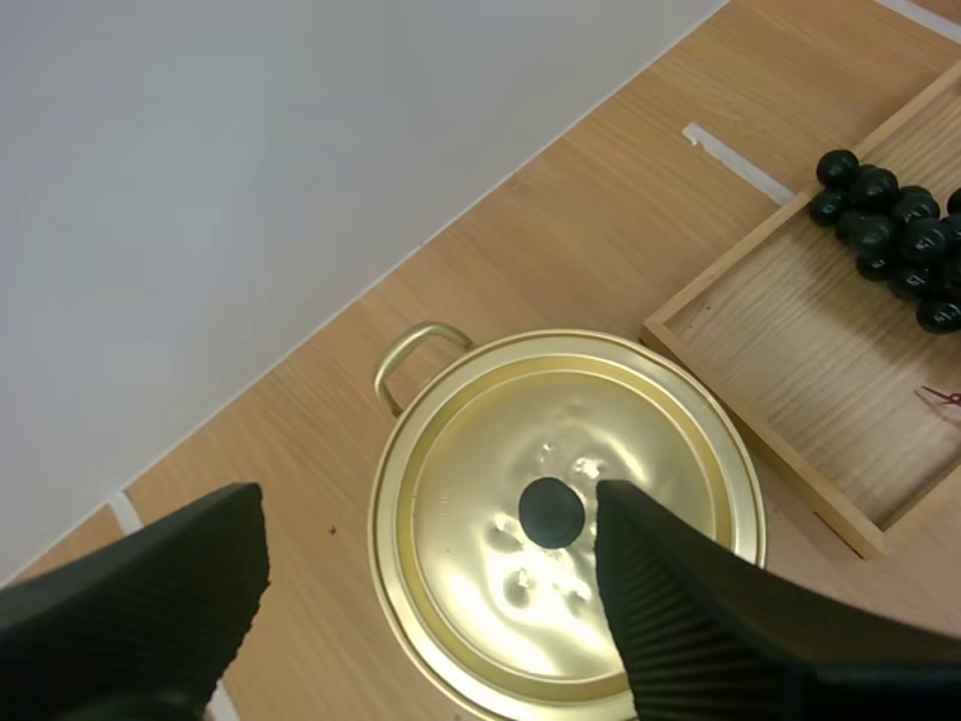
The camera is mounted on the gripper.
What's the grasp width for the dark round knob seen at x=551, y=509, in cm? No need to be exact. approximately 3 cm
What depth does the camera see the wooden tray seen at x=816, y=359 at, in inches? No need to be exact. approximately 13 in
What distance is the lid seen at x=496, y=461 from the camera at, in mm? approximately 270 mm
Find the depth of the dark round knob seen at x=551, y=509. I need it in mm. approximately 230 mm
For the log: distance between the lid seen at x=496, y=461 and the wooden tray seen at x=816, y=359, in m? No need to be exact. approximately 0.19 m
